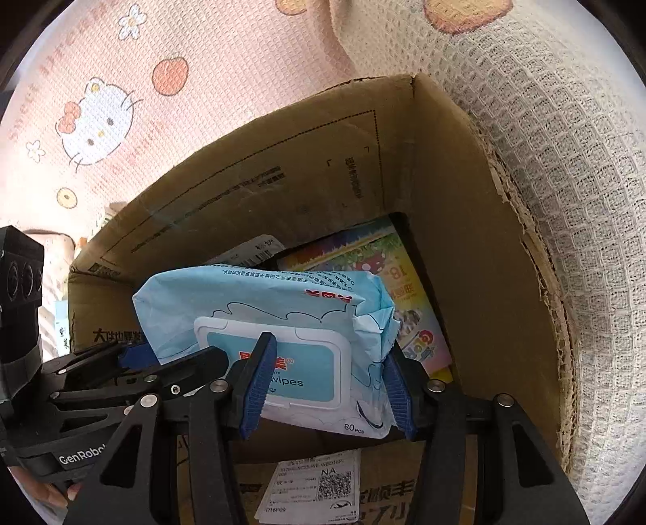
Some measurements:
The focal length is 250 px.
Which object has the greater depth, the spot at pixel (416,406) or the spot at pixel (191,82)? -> the spot at pixel (191,82)
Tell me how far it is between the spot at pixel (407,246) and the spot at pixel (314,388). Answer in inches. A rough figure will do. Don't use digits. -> six inches
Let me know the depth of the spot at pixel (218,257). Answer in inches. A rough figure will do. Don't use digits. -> nine inches
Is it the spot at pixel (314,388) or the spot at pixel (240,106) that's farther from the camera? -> the spot at pixel (240,106)
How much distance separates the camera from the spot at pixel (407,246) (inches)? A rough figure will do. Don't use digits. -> nine inches
